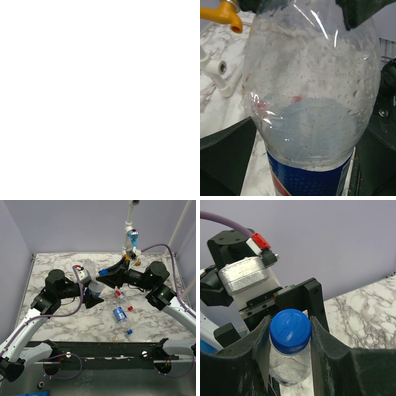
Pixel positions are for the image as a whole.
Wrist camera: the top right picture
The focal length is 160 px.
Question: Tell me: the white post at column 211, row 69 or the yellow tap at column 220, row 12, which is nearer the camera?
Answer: The yellow tap.

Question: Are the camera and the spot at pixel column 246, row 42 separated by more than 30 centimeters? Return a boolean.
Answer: True

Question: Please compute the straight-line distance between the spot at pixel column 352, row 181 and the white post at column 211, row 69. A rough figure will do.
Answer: Approximately 46 centimeters.

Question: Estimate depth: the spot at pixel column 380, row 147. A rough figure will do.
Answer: Approximately 8 centimeters.

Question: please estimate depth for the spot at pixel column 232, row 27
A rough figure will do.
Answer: Approximately 28 centimeters.

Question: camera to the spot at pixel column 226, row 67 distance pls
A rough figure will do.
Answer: Approximately 44 centimeters.

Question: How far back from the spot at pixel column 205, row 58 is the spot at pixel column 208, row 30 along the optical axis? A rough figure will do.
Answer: Approximately 33 centimeters.

